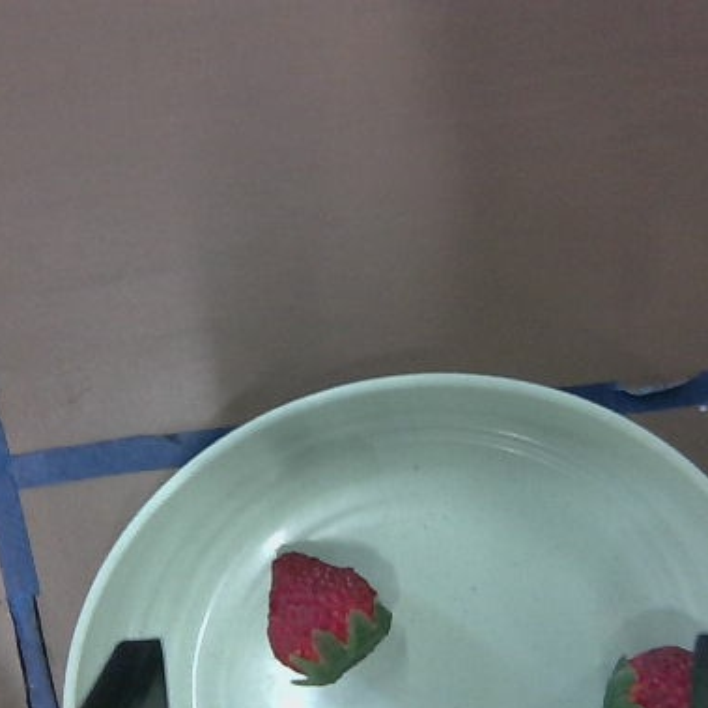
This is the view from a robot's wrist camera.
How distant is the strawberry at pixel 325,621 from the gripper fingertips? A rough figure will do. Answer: 65 mm
